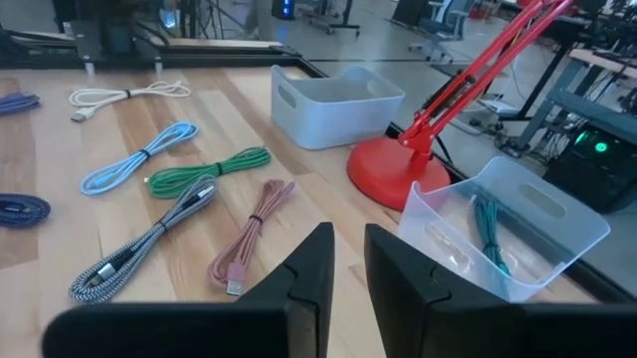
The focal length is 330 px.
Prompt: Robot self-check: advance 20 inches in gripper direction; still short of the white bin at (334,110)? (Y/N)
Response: N

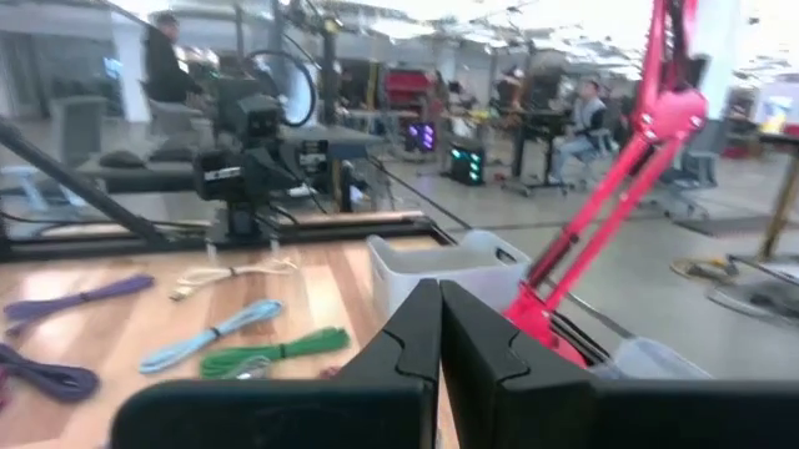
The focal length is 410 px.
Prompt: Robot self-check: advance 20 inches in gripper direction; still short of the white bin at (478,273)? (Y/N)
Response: N

